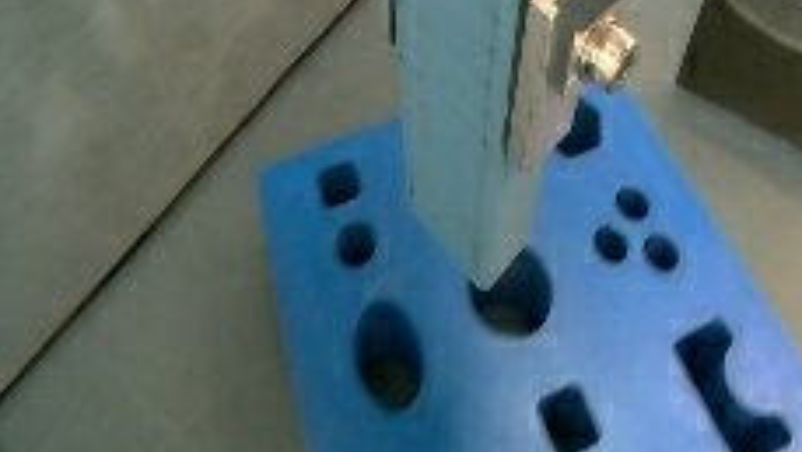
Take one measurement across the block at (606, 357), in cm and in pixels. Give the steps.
True size ≈ 23.5 cm
Edge pixels: (299, 416), (780, 325)
Size in the image = √((780 - 299)² + (416 - 325)²) = 490 px
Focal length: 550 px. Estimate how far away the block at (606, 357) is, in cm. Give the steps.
Depth = focal length · true size / size in the image = 550 · 23.5 / 490 = 26.4 cm
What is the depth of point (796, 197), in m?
0.372
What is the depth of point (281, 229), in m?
0.295
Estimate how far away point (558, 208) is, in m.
0.303
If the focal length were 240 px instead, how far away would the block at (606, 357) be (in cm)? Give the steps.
Depth = focal length · true size / size in the image = 240 · 23.5 / 490 = 11.5 cm
